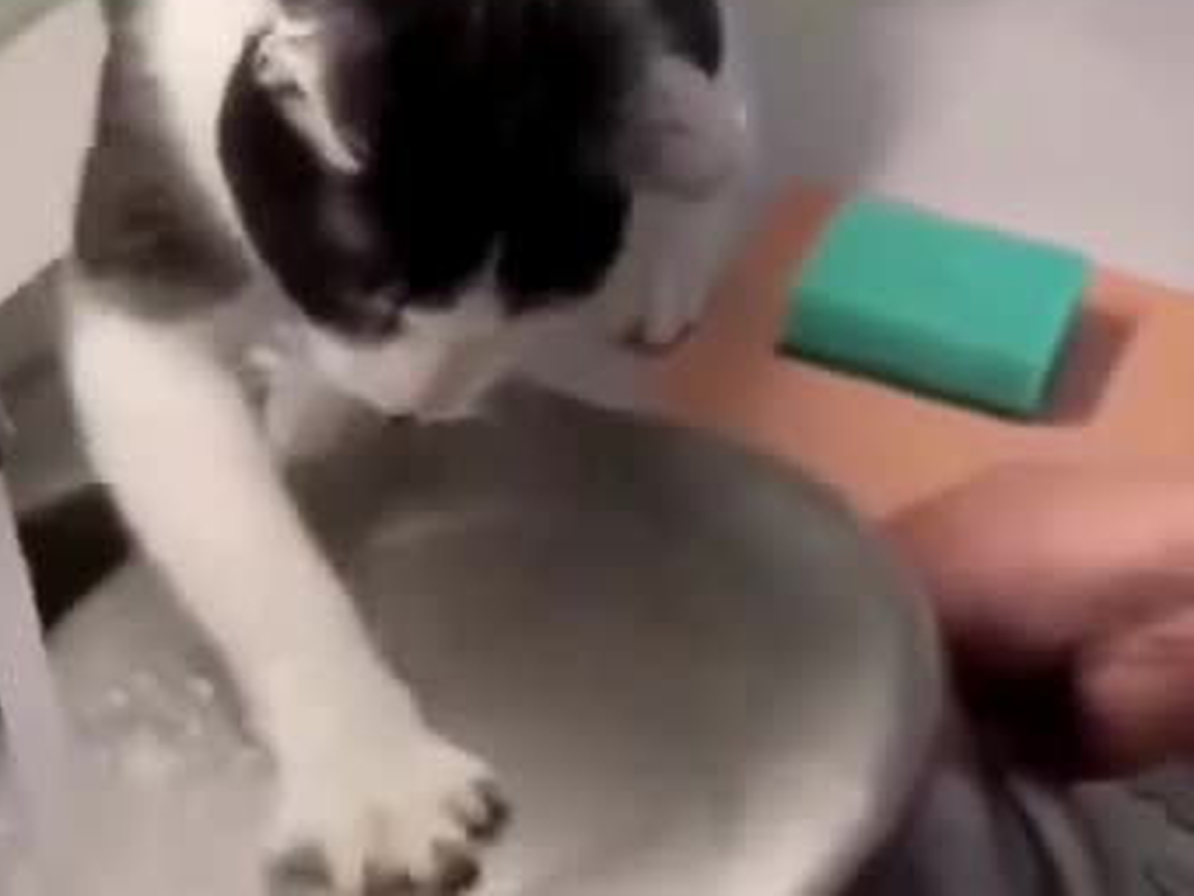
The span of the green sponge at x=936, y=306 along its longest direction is 0.1 m.
